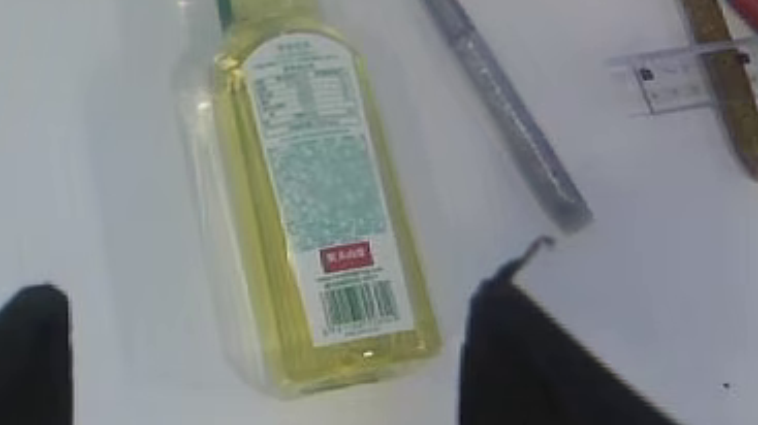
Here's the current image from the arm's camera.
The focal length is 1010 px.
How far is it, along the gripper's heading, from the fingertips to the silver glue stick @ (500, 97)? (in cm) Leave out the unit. 31.7
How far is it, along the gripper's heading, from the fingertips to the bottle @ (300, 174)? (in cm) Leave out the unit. 23.2
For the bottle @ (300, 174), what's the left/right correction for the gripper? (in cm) 1.5 to the right
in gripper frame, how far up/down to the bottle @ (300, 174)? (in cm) 9.0 down
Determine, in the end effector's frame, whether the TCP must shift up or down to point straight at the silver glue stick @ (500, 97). down
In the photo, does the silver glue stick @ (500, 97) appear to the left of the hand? no
